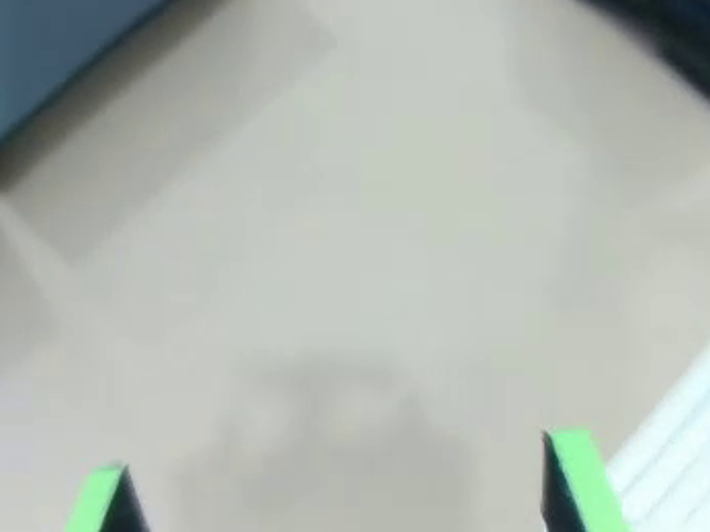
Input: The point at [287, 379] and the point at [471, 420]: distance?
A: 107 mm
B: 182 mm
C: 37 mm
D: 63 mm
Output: A
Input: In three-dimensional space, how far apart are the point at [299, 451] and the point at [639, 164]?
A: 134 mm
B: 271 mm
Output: B
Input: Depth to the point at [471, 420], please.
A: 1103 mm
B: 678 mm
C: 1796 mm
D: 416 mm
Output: D
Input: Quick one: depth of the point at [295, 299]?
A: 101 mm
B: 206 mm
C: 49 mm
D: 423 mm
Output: D
